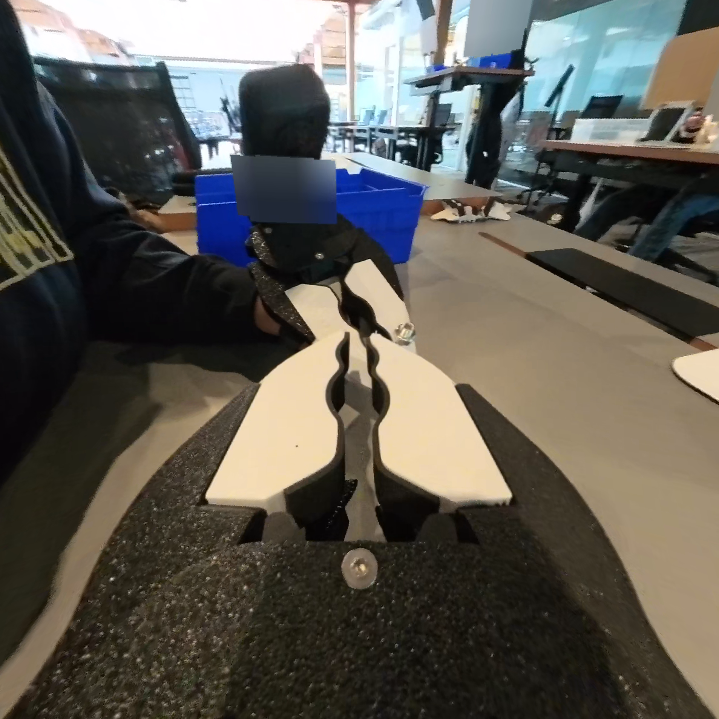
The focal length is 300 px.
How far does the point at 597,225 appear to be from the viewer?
1810mm

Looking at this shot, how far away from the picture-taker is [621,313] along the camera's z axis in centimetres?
34.7

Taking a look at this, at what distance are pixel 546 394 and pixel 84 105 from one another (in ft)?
5.22

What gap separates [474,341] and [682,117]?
1867mm

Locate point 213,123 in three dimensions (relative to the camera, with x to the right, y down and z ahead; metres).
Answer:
(-2.055, -3.319, 4.283)

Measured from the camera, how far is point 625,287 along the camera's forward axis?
0.40m

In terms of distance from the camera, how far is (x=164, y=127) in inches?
46.01

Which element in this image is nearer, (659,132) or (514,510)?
(514,510)

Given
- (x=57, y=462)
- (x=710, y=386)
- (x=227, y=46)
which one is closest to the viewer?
(x=57, y=462)

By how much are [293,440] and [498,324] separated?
307 mm

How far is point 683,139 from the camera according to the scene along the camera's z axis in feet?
4.51

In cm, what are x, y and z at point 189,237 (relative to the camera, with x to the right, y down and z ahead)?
(-31.2, -22.2, 55.7)

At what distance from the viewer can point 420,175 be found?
3.294 ft

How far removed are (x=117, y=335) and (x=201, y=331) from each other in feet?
0.29

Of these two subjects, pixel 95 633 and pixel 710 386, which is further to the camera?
pixel 710 386

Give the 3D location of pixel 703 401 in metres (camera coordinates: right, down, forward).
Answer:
(0.271, 0.034, 0.239)

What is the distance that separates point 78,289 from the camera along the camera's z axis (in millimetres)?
239

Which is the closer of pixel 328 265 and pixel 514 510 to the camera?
pixel 514 510

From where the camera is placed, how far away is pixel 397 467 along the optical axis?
69 millimetres

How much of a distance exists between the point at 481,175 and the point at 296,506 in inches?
153.36

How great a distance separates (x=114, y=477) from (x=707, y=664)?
30.3 centimetres

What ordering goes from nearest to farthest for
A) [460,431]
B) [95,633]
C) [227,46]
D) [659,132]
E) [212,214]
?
1. [95,633]
2. [460,431]
3. [212,214]
4. [659,132]
5. [227,46]

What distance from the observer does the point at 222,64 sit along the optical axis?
15.615ft
